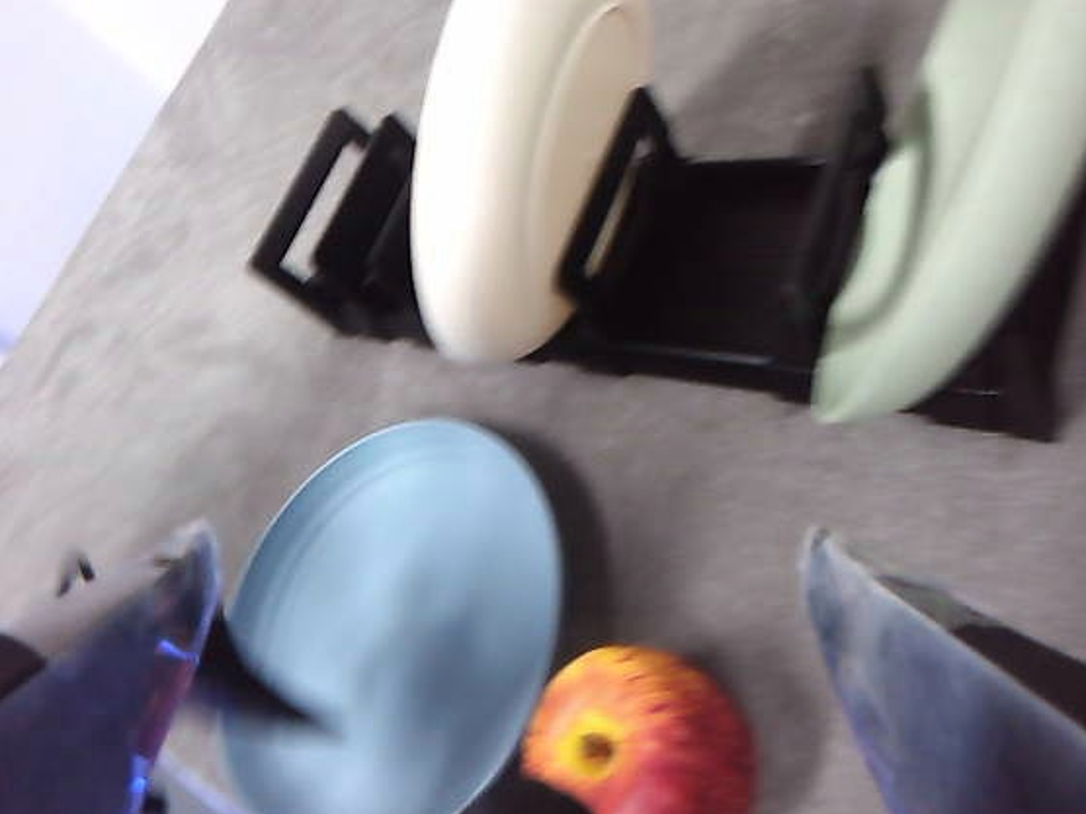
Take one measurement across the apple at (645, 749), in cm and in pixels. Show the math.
True size: about 7.7 cm
Edge pixels: (522, 749), (754, 749)
Apparent size = 754 - 522 = 232 px
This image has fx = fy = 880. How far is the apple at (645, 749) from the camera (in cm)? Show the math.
Depth = focal length * true size / apparent size = 880 * 7.7 / 232 = 29.2 cm
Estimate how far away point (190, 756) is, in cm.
45.9
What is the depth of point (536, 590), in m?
0.379
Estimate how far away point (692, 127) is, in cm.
47.2
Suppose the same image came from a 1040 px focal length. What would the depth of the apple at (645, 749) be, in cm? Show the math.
Depth = focal length * true size / apparent size = 1040 * 7.7 / 232 = 34.5 cm
